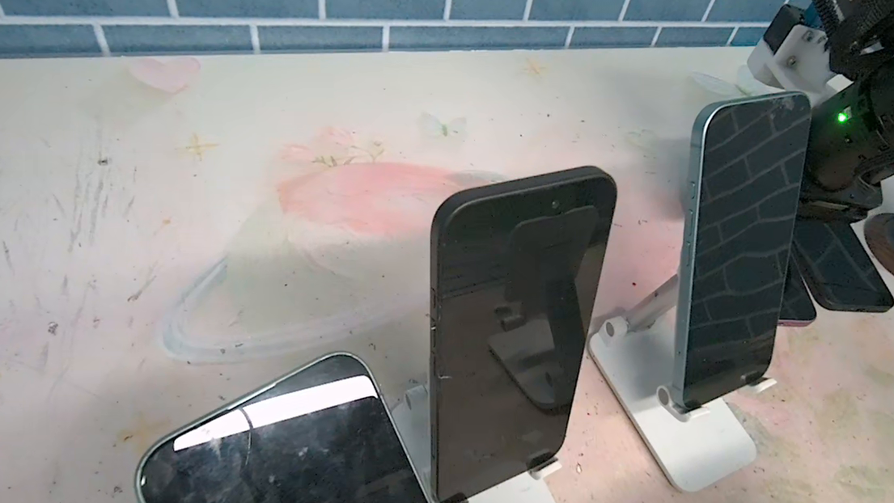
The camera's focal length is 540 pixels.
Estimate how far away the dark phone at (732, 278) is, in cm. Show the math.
Real size ≈ 14.7 cm
Edge pixels: (719, 396), (754, 98)
Size in pixels = √((754 - 719)² + (396 - 98)²) = 300 px
Distance from the camera = focal length × real size / size in pixels = 540 × 14.7 / 300 = 26.5 cm
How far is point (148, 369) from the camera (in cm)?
30.6
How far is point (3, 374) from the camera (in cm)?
29.0
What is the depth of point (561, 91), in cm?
55.4
